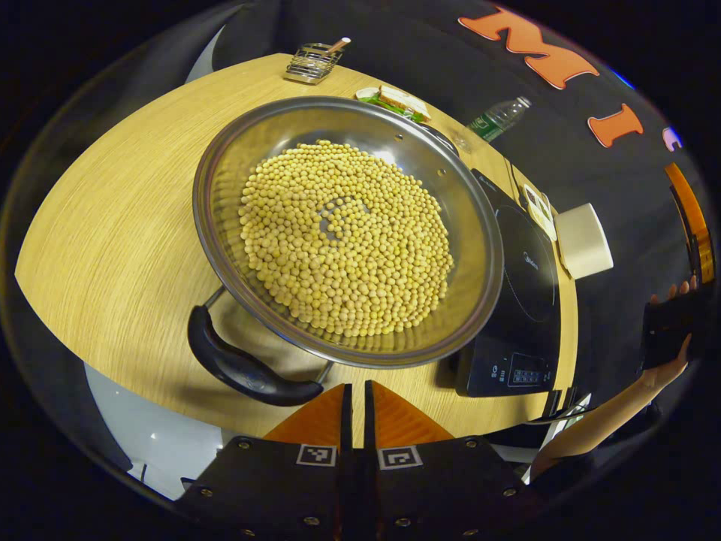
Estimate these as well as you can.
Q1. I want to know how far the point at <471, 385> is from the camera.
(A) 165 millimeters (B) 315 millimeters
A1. A

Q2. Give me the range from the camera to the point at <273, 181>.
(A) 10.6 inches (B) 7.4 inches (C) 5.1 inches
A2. B

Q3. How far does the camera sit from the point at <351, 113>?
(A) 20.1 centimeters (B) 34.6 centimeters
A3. A

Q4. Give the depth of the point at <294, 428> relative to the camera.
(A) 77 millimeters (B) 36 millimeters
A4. A

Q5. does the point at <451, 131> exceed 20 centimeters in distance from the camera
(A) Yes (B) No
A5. A

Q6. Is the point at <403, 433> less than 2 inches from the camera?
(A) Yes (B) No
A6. B

